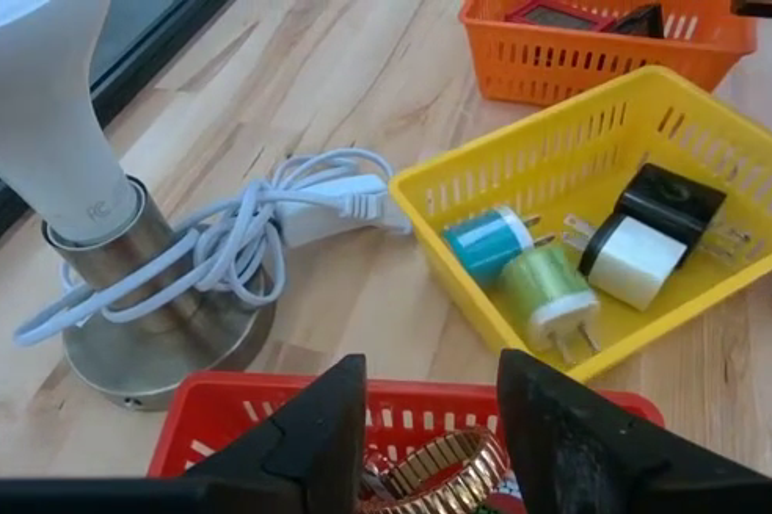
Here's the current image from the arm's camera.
Measured from the gripper's fingertips, the closer of the orange tray at (575,57) and the red tray at (404,422) is the red tray.
The horizontal direction the yellow tray at (764,141) must move in the image to reach the orange tray at (575,57) is left.
Compared with the white lamp, the orange tray at (575,57) is, in distance from the camera, farther.
Since the yellow tray at (764,141) won't move, the white lamp must go to the right in the image to meet it.
The vertical direction in the image that takes the gripper toward the yellow tray at (764,141) is up.
